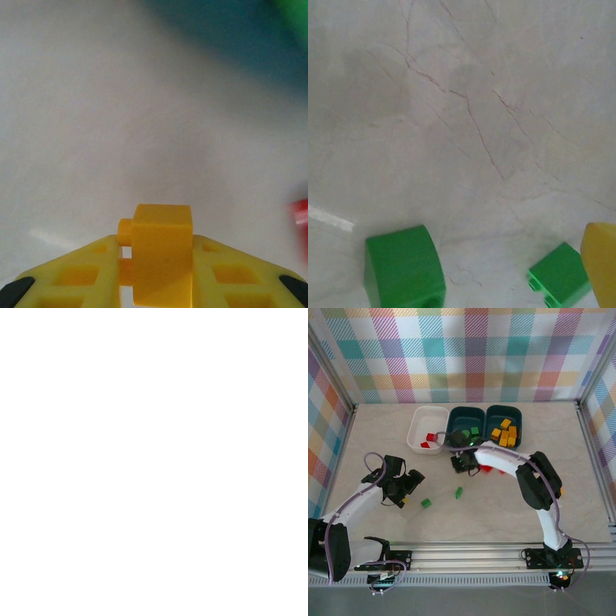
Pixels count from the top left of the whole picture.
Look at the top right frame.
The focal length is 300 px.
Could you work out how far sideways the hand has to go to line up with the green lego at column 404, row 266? 1.5 cm left
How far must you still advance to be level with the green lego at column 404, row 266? About 2.7 cm
